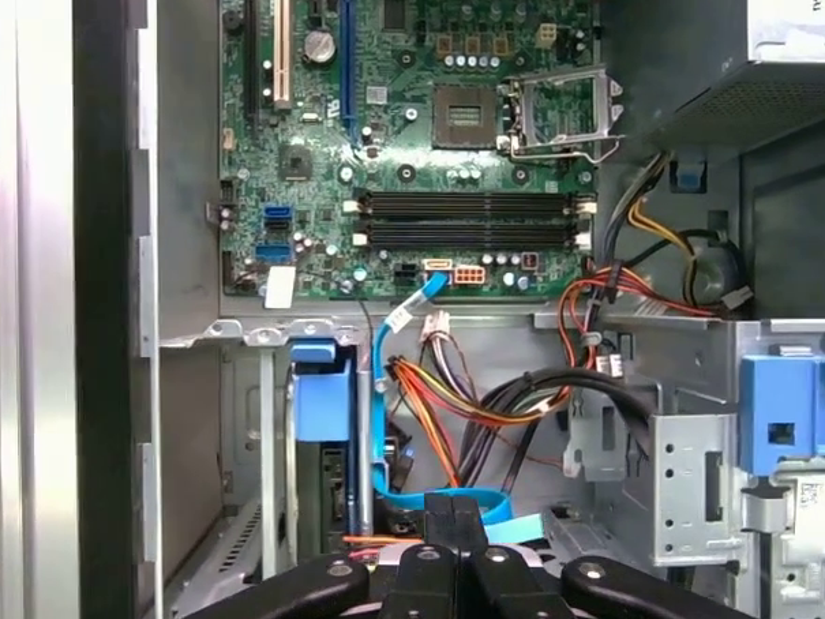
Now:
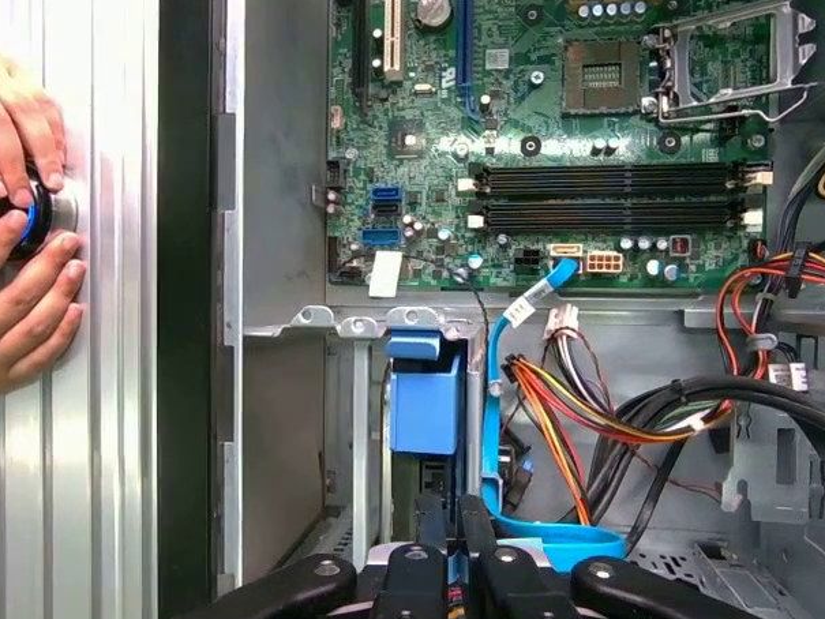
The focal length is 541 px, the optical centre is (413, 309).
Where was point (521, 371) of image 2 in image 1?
[402, 370]
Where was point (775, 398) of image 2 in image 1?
[600, 384]
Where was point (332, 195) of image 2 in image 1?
[225, 212]
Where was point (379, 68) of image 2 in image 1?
[269, 97]
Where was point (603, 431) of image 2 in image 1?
[471, 417]
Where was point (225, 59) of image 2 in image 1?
[138, 100]
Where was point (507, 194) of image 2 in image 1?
[387, 215]
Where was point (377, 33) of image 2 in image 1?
[266, 64]
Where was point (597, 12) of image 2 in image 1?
[461, 62]
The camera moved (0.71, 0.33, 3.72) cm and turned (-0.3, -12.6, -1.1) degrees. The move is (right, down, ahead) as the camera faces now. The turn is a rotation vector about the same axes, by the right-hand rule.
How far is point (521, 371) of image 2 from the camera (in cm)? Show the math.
Same point in image 1: (402, 370)
Lens distortion: small
Corrected for the turn = (402, 370) rotated by (0.3, 12.6, 1.1) degrees = (521, 369)
Parallax in y = 369 - 371 = -2 px, too small to triangulate
Depth ≈ 27.4 cm
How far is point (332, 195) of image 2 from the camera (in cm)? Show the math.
Same point in image 1: (225, 212)
Lens distortion: small
Corrected for the turn = (225, 212) rotated by (0.3, 12.6, 1.1) degrees = (352, 212)
Parallax in x = 352 - 332 = 20 px
Pixels from centre = 352 - 413 = -61 px
Depth = (focal length × move right - pixels from centre × move ahead) / parallax = (541 × 0.71 - (-61) × 3.72) / 20 = (384.11 - (-226.92)) / 20 = 611.03 / 20 = 30.6 cm
